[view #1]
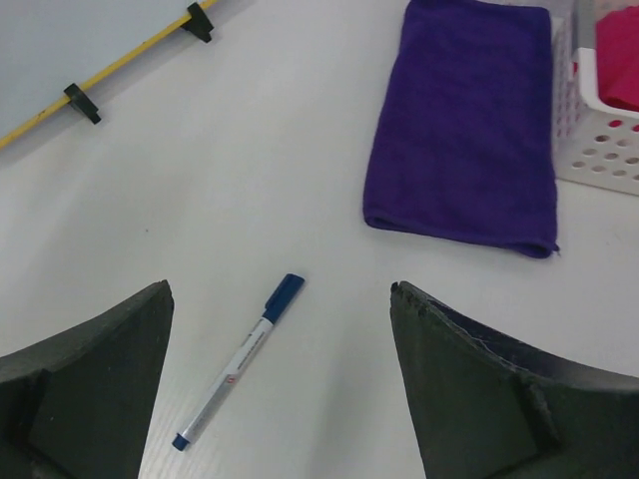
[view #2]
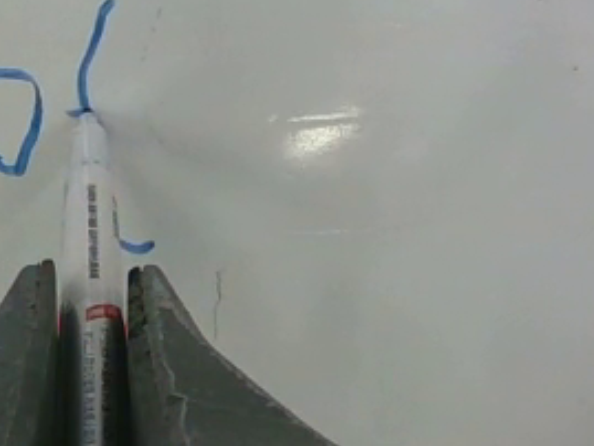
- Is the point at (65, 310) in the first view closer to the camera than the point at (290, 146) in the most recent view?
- No
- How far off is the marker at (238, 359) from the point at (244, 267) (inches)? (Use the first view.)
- 2.8 in
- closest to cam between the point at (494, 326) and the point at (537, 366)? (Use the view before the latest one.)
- The point at (537, 366)
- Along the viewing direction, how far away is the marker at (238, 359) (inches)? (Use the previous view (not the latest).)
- 11.4 in
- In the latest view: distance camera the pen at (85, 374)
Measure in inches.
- 4.5 in
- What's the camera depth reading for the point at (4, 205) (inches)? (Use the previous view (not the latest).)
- 13.9 in
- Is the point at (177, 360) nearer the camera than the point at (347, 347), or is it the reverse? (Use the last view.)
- The point at (177, 360)
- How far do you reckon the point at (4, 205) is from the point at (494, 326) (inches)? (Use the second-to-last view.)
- 16.1 in
